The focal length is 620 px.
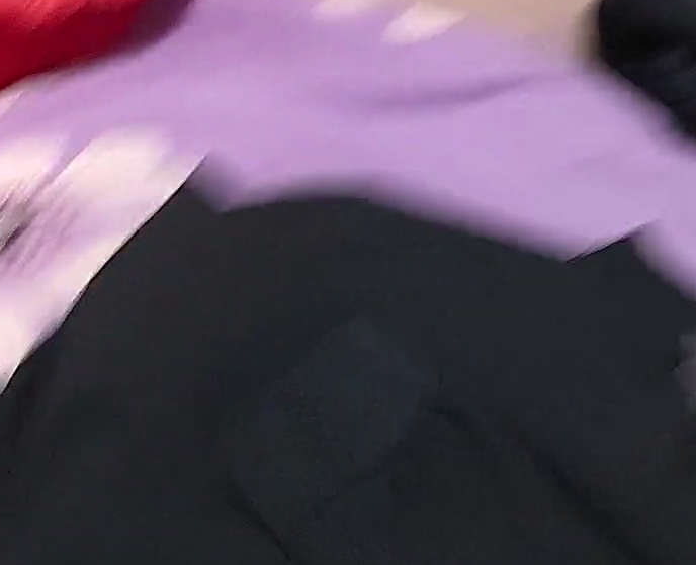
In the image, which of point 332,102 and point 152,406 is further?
point 332,102

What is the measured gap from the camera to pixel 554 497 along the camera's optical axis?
0.220 m

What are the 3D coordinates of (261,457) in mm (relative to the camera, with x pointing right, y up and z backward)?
(-32, -61, -217)

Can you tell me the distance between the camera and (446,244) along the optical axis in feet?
1.141

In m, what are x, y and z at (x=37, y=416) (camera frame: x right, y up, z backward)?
(-0.124, -0.045, -0.220)

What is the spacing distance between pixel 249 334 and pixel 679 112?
0.387 meters

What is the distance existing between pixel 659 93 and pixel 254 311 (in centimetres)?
38.1

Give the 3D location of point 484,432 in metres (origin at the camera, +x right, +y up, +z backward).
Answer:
(0.056, -0.061, -0.246)

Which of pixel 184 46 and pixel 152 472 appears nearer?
pixel 152 472

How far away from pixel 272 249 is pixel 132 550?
168 millimetres

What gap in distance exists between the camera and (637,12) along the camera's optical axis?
18.45 inches

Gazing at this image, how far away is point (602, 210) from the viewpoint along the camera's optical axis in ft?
1.397

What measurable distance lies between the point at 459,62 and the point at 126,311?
368mm

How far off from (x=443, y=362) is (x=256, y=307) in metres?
0.088

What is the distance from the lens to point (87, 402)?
0.224 meters

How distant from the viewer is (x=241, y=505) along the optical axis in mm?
212

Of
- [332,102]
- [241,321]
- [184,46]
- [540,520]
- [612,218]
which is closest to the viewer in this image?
[540,520]

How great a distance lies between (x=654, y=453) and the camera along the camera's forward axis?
247mm

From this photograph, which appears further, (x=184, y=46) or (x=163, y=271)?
(x=184, y=46)

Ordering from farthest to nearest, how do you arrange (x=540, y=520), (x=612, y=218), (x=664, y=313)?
1. (x=612, y=218)
2. (x=664, y=313)
3. (x=540, y=520)

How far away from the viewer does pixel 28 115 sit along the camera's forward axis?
0.472 m

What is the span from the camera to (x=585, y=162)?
1.506 feet

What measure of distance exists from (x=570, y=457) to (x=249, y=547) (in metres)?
0.135
